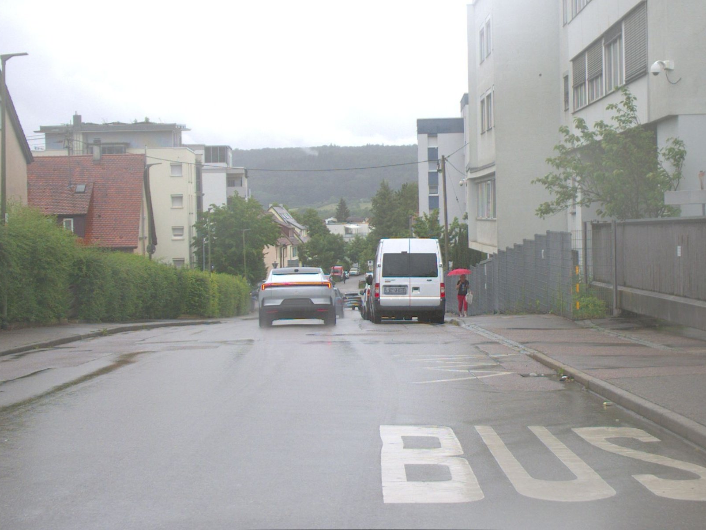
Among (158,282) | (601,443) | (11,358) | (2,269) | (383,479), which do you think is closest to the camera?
(383,479)

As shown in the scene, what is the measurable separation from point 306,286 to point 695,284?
11.4m

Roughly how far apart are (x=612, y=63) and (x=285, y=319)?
59.9 ft

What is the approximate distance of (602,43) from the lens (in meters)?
51.6

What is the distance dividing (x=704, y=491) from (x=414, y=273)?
3099 cm

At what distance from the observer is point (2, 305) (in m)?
32.3

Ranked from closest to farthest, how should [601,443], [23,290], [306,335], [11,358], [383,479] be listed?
[383,479] < [601,443] < [11,358] < [23,290] < [306,335]

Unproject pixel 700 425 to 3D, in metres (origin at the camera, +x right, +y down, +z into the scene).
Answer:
(2.86, 1.31, 12.44)

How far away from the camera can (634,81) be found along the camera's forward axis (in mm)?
46254

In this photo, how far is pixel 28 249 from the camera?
33811mm

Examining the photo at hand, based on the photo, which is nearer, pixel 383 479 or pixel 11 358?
pixel 383 479

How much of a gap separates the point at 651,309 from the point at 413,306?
9.27 meters

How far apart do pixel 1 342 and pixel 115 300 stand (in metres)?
16.9

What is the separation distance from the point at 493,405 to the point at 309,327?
73.0 feet

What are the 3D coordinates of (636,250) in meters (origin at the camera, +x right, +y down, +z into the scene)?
(6.60, -0.34, 35.15)

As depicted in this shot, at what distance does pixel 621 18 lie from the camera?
4718 centimetres

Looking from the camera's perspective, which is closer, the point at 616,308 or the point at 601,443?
the point at 601,443

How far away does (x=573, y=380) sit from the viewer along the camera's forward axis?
18.6m

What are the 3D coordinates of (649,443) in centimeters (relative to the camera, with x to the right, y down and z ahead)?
(237, 141, 1206)

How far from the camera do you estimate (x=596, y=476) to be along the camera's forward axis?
33.5 ft

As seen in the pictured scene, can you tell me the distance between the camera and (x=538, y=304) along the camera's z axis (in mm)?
43813

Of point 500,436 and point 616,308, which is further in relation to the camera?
point 616,308

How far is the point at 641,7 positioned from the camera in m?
43.3
